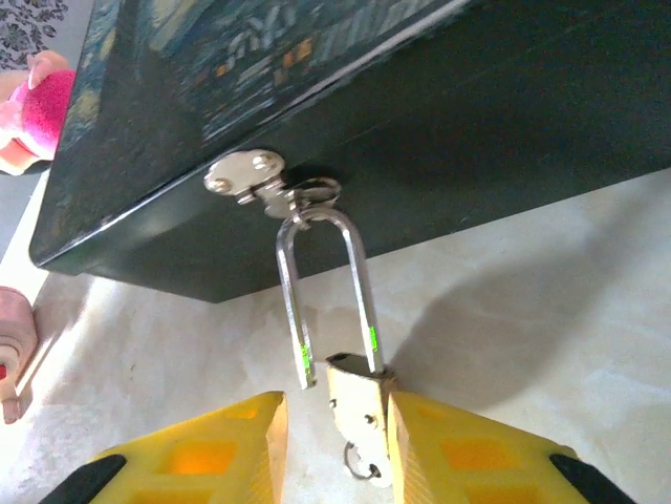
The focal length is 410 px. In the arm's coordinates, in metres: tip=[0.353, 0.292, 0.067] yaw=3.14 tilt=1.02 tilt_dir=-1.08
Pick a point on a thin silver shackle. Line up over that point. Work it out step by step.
Thin silver shackle: pixel (360, 275)
Going straight down, the gripper lands at: (440, 417)
Offset right in the picture ≈ -0.003 m
Offset up in the picture ≈ 0.038 m
Picture right, in the arm's axes = (cos(yaw), sin(yaw)) = (cos(3.14), sin(3.14)) = (-1.000, 0.002)
Picture up, in the arm's axes = (-sin(yaw), cos(yaw)) = (-0.002, -1.000)
Move = offset right × picture right + offset up × picture up = -0.003 × (-1.000, 0.002) + 0.038 × (-0.002, -1.000) = (0.003, -0.038) m
New position = tip + move = (0.353, 0.292) + (0.003, -0.038) = (0.356, 0.254) m
Length of the move = √(0.003² + (-0.038)²) = 0.038 m
Lined up to begin with (within 0.02 m)? 0.038 ≥ 0.02, so no
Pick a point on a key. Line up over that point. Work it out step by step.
Key: pixel (369, 465)
Going straight down, the gripper lands at: (440, 417)
Offset right in the picture ≈ -0.023 m
Offset up in the picture ≈ -0.015 m
Picture right, in the arm's axes = (cos(yaw), sin(yaw)) = (cos(3.14), sin(3.14)) = (-1.000, 0.002)
Picture up, in the arm's axes = (-sin(yaw), cos(yaw)) = (-0.002, -1.000)
Move = offset right × picture right + offset up × picture up = -0.023 × (-1.000, 0.002) + (-0.015) × (-0.002, -1.000) = (0.023, 0.015) m
New position = tip + move = (0.353, 0.292) + (0.023, 0.015) = (0.376, 0.307) m
Length of the move = √(0.023² + 0.015²) = 0.027 m
Lined up to begin with (within 0.02 m)? 0.027 ≥ 0.02, so no
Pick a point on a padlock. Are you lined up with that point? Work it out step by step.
Padlock: pixel (356, 404)
Going straight down, the gripper lands at: (440, 417)
Offset right in the picture ≈ -0.019 m
Offset up in the picture ≈ 0.004 m
Picture right, in the arm's axes = (cos(yaw), sin(yaw)) = (cos(3.14), sin(3.14)) = (-1.000, 0.002)
Picture up, in the arm's axes = (-sin(yaw), cos(yaw)) = (-0.002, -1.000)
Move = offset right × picture right + offset up × picture up = -0.019 × (-1.000, 0.002) + 0.004 × (-0.002, -1.000) = (0.019, -0.004) m
New position = tip + move = (0.353, 0.292) + (0.019, -0.004) = (0.372, 0.288) m
Length of the move = √(0.019² + (-0.004)²) = 0.019 m
Lined up (within 0.02 m)? 0.019 < 0.02, so yes
